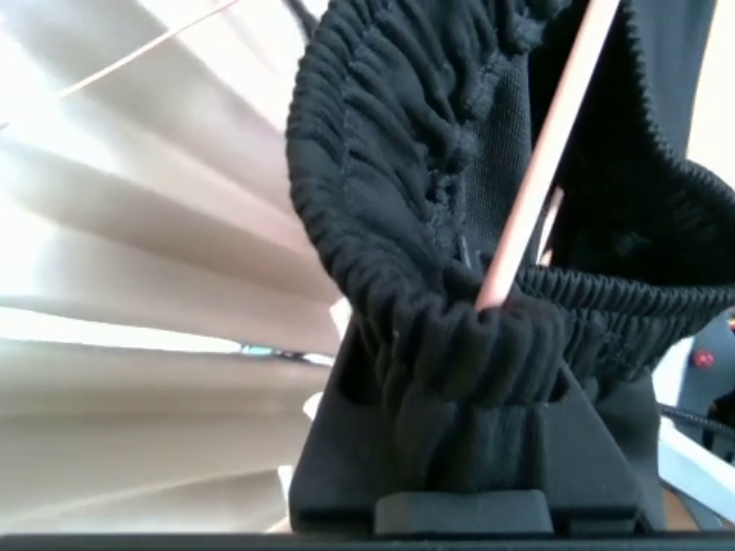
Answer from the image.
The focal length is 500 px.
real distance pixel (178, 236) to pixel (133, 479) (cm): 38
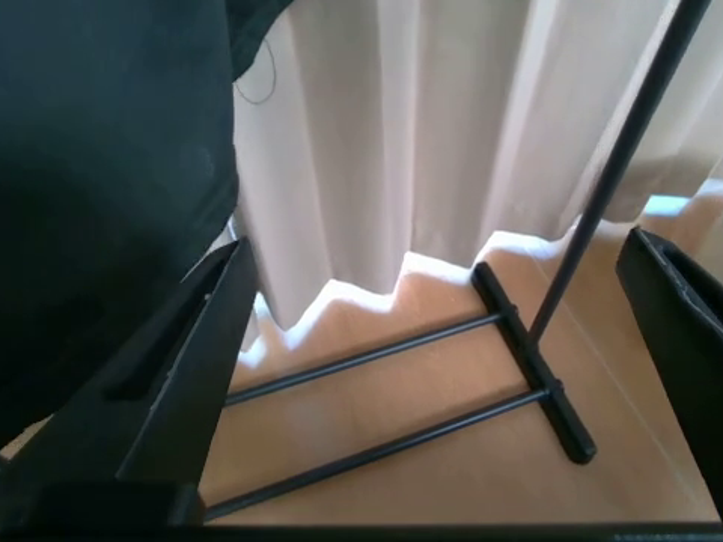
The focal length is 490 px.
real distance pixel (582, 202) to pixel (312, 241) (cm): 55
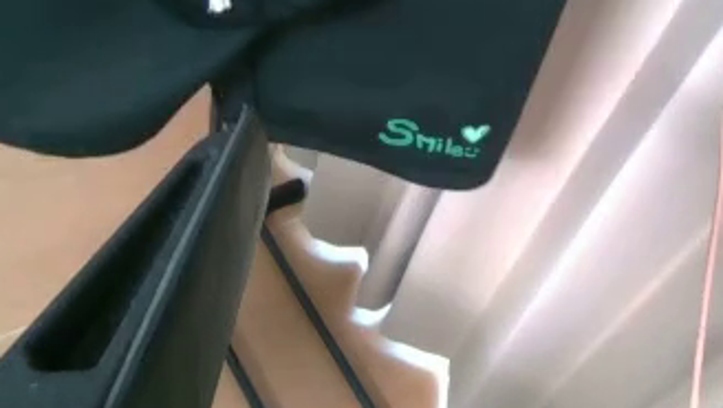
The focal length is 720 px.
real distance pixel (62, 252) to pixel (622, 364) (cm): 101
